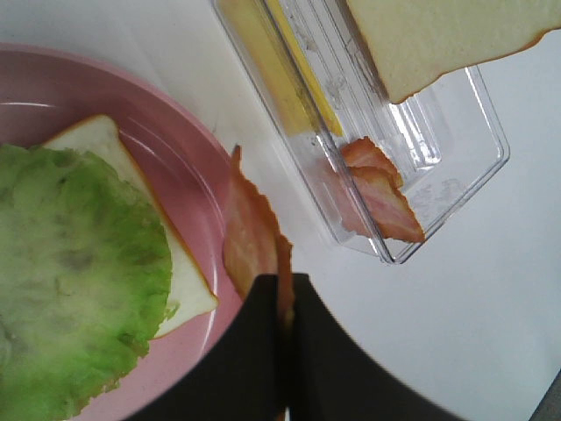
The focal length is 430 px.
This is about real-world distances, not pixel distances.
- Can you measure the spot at pixel (280, 294) to the spot at pixel (337, 314)?
- 195 millimeters
- Depth to the spot at pixel (307, 250), please.
- 274 millimeters
- Could you check which is nearer to the camera, the spot at pixel (280, 294) or the spot at pixel (337, 314)?
- the spot at pixel (280, 294)
- I want to know how far the spot at pixel (518, 368) is from the camera.
- 381 millimeters
